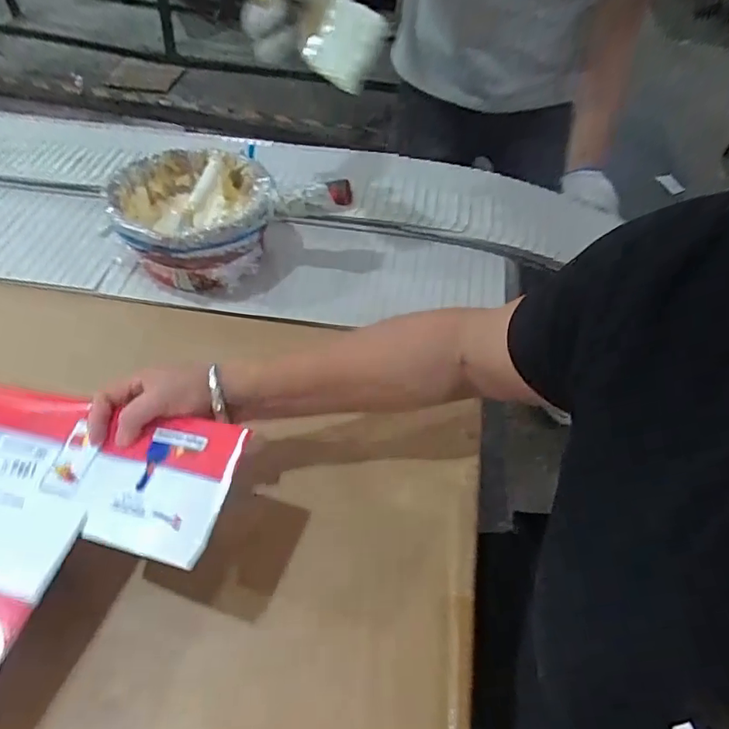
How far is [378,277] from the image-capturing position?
0.724m

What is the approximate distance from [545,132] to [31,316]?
47.16 inches

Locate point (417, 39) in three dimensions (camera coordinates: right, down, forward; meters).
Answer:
(0.085, -0.520, 0.854)

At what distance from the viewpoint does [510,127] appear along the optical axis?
48.47 inches

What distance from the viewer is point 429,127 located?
3.682 ft

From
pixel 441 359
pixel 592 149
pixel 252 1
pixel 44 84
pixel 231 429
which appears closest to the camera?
pixel 231 429

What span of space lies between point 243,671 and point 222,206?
1.841 feet

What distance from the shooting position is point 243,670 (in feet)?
1.410

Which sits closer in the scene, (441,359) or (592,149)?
(441,359)

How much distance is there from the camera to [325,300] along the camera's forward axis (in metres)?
0.690

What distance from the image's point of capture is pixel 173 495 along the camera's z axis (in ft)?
1.312

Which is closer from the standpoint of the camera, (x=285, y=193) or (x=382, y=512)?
(x=382, y=512)

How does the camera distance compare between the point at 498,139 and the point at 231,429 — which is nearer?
the point at 231,429

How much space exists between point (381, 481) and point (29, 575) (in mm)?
301

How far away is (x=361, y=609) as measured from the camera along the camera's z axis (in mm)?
453

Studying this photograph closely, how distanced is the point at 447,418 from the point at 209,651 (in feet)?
1.040

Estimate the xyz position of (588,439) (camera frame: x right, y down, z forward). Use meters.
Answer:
(0.128, 0.043, 0.305)

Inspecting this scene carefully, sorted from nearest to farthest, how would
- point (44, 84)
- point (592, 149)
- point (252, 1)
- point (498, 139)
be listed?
point (252, 1)
point (592, 149)
point (498, 139)
point (44, 84)

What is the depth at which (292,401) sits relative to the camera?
47.1cm

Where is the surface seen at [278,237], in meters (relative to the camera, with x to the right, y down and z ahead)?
(-0.116, -0.170, 0.716)

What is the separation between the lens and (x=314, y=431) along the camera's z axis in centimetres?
57.0

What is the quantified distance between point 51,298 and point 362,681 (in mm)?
555

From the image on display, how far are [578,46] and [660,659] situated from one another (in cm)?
99.7
